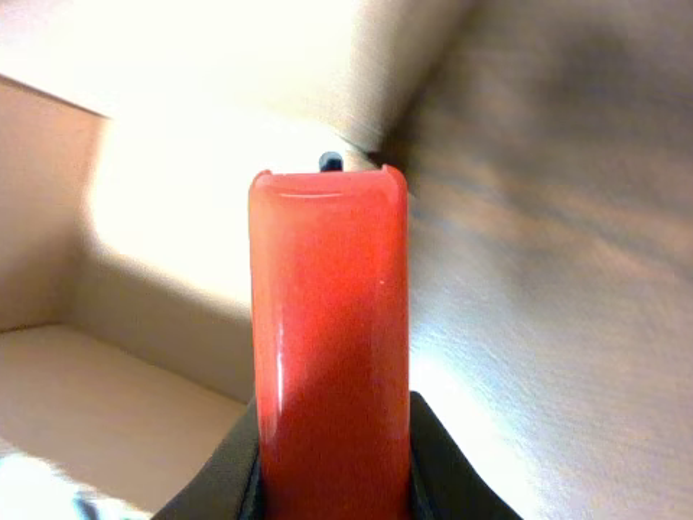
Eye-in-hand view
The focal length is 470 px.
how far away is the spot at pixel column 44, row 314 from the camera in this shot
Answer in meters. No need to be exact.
0.28 m.
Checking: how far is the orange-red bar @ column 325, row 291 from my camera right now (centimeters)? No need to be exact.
6 cm.
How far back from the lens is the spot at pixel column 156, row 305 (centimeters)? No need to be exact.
27 cm.
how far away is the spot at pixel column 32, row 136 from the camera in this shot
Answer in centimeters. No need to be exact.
25 cm.
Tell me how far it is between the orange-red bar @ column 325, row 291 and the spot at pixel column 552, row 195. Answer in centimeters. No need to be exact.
18 cm.
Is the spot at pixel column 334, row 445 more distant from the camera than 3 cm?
Yes.
